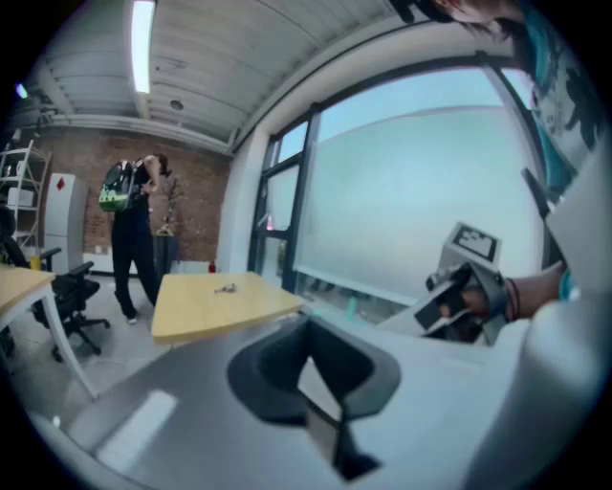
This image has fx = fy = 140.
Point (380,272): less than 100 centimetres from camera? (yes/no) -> Yes
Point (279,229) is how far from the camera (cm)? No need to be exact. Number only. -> 173
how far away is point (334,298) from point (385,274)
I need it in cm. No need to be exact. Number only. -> 51
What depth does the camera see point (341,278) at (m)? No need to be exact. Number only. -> 1.05
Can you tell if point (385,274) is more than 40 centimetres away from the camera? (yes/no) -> Yes
